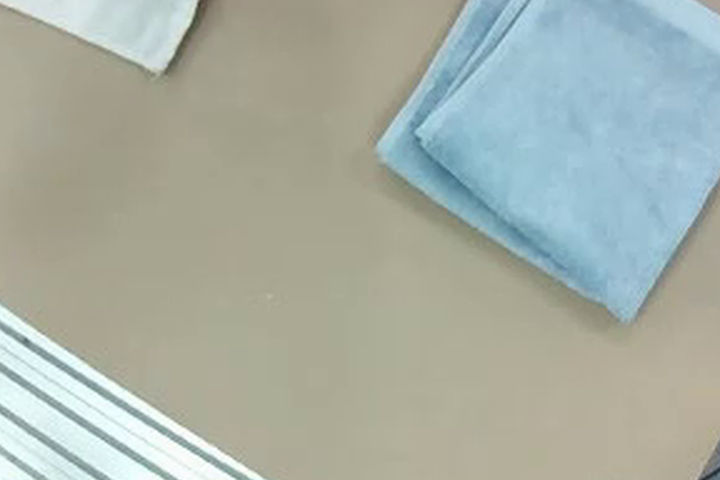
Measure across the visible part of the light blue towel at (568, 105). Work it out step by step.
True span ≈ 17.7 cm
Opposite edges: (451, 34), (709, 191)
Span in the image = √((709 - 451)² + (191 - 34)²) = 302 px
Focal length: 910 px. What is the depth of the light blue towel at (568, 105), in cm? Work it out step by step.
Depth = focal length × true span / span in the image = 910 × 17.7 / 302 = 53.3 cm
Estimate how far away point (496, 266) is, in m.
0.518
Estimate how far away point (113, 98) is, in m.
0.575
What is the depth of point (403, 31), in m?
0.547
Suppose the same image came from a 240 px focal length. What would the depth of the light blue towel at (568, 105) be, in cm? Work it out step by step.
Depth = focal length × true span / span in the image = 240 × 17.7 / 302 = 14.1 cm
